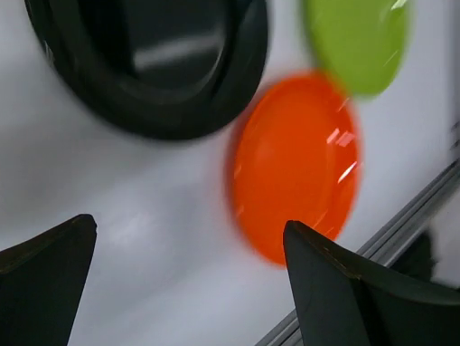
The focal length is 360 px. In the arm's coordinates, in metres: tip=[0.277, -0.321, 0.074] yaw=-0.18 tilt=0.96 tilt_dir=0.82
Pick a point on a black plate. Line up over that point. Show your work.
Black plate: pixel (156, 44)
Where the gripper would land: (124, 204)
Offset right in the image ≈ 0.017 m
Offset up in the image ≈ 0.086 m
Image right, in the arm's axes = (cos(yaw), sin(yaw)) = (cos(-0.18), sin(-0.18)) = (0.984, -0.179)
Image up, in the arm's axes = (-sin(yaw), cos(yaw)) = (0.179, 0.984)
Move = offset right × image right + offset up × image up = 0.017 × (0.984, -0.179) + 0.086 × (0.179, 0.984) = (0.032, 0.082) m
Goal = tip + move = (0.277, -0.321) + (0.032, 0.082) = (0.309, -0.239) m
Length of the move = √(0.032² + 0.082²) = 0.088 m
Lined up before the move (within 0.02 m)? 0.088 ≥ 0.02, so no
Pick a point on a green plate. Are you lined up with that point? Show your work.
Green plate: pixel (357, 4)
Where the gripper would land: (124, 204)
Offset right in the image ≈ 0.205 m
Offset up in the image ≈ 0.149 m
Image right, in the arm's axes = (cos(yaw), sin(yaw)) = (cos(-0.18), sin(-0.18)) = (0.984, -0.179)
Image up, in the arm's axes = (-sin(yaw), cos(yaw)) = (0.179, 0.984)
Move = offset right × image right + offset up × image up = 0.205 × (0.984, -0.179) + 0.149 × (0.179, 0.984) = (0.228, 0.110) m
Goal = tip + move = (0.277, -0.321) + (0.228, 0.110) = (0.505, -0.211) m
Length of the move = √(0.228² + 0.110²) = 0.253 m
Lined up (within 0.02 m)? 0.253 ≥ 0.02, so no
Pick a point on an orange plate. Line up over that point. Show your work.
Orange plate: pixel (296, 167)
Where the gripper would land: (124, 204)
Offset right in the image ≈ 0.142 m
Offset up in the image ≈ 0.016 m
Image right, in the arm's axes = (cos(yaw), sin(yaw)) = (cos(-0.18), sin(-0.18)) = (0.984, -0.179)
Image up, in the arm's axes = (-sin(yaw), cos(yaw)) = (0.179, 0.984)
Move = offset right × image right + offset up × image up = 0.142 × (0.984, -0.179) + 0.016 × (0.179, 0.984) = (0.143, -0.010) m
Goal = tip + move = (0.277, -0.321) + (0.143, -0.010) = (0.420, -0.331) m
Length of the move = √(0.143² + (-0.010)²) = 0.143 m
Lined up before the move (within 0.02 m)? 0.143 ≥ 0.02, so no
